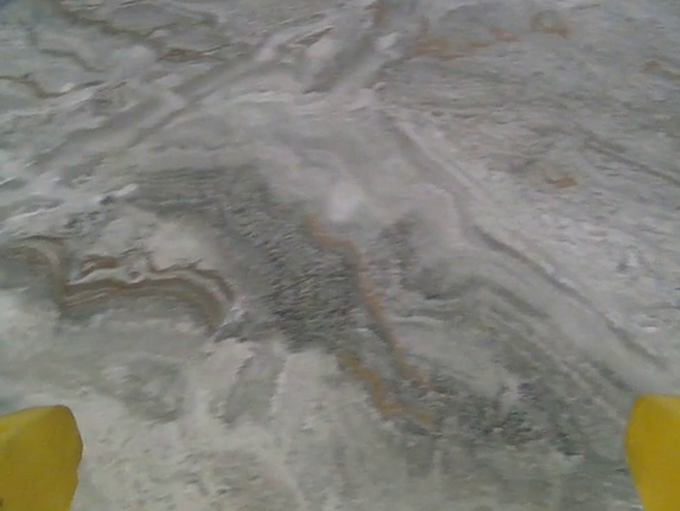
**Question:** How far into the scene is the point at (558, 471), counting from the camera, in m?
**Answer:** Approximately 0.126 metres.

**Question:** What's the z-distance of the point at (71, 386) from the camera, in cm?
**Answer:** The camera is 14.7 centimetres from the point at (71, 386).

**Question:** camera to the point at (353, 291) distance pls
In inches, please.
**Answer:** 6.0 inches.

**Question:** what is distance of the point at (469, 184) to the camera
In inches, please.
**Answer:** About 6.6 inches from the camera.

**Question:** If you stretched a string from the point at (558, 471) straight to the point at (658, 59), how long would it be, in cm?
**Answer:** They're about 14.7 centimetres apart.

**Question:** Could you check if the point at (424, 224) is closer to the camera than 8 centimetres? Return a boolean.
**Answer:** False

